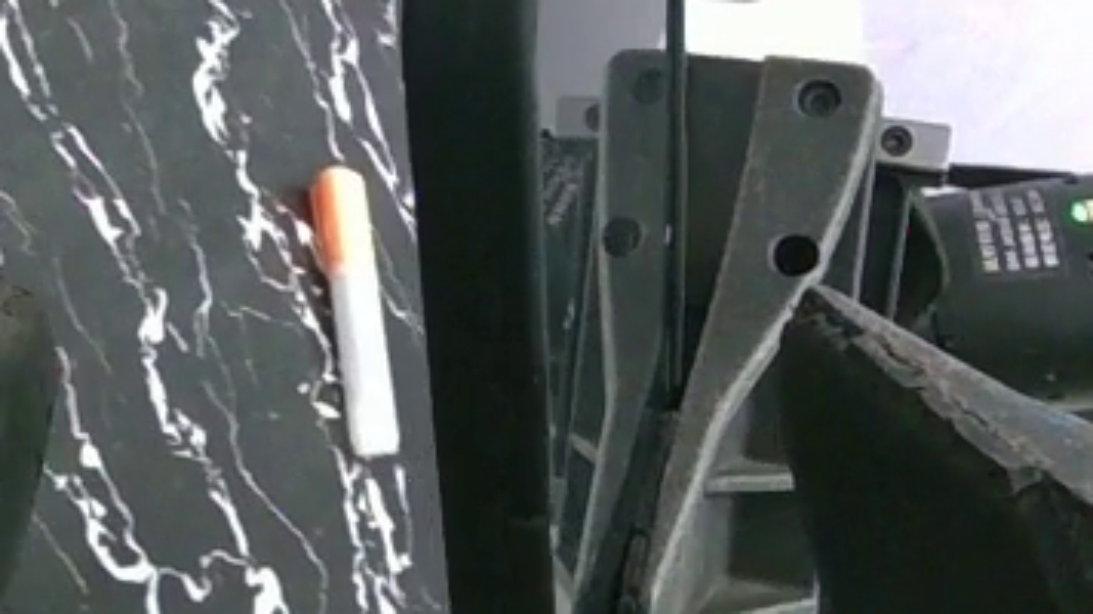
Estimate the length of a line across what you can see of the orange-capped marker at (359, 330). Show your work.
Physical span ~ 11.9 cm
Edge pixels: (333, 166), (379, 454)
Apparent span = sqrt((379 - 333)**2 + (454 - 166)**2) = 292 px
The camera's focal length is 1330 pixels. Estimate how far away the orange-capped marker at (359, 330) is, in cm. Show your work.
Distance from the camera = focal length * physical span / apparent span = 1330 * 11.9 / 292 = 54.2 cm
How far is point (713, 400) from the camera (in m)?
0.200
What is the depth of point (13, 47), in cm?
42.2
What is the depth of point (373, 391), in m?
0.531
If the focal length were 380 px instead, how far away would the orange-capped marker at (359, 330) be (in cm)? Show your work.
Distance from the camera = focal length * physical span / apparent span = 380 * 11.9 / 292 = 15.5 cm
